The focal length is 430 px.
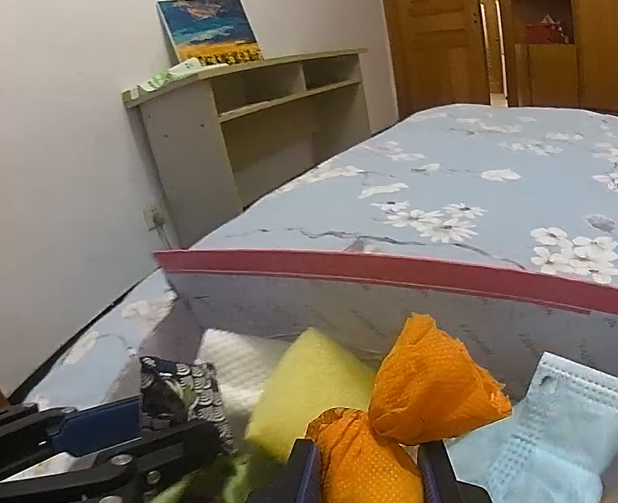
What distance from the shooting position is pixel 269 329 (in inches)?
9.73

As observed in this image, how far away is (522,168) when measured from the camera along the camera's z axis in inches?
22.01

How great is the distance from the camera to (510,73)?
2.601m

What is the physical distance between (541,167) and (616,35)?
7.476 ft

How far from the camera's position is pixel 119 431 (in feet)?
0.542

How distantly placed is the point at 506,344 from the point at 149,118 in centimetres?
150.7

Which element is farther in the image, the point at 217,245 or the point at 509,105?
the point at 509,105

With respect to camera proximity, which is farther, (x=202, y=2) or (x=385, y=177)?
(x=202, y=2)

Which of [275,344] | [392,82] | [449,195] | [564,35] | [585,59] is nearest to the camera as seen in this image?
[275,344]

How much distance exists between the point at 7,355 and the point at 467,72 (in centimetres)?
308.1

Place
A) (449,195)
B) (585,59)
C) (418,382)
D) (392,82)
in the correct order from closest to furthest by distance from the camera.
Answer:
(418,382) < (449,195) < (585,59) < (392,82)

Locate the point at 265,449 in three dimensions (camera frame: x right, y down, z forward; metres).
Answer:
(-0.020, 0.081, 0.165)

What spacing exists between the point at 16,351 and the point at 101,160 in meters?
0.681

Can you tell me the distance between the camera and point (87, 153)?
1.300 m

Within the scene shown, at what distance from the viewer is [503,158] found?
619mm

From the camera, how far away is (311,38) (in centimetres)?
230.4

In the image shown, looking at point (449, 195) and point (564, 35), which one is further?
point (564, 35)

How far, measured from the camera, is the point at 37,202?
1162 millimetres

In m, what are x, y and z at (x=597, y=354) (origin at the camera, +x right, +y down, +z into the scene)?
(0.120, 0.038, 0.144)

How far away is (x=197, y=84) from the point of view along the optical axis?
1.259 metres

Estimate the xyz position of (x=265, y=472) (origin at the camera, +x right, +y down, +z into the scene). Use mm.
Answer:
(-22, 94, 167)

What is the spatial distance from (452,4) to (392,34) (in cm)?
62.0

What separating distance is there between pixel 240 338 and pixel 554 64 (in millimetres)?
2881
